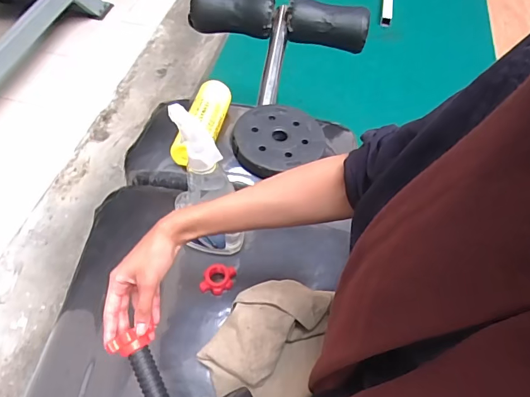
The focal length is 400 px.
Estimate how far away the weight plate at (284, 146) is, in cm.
77.6
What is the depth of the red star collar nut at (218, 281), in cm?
57.9
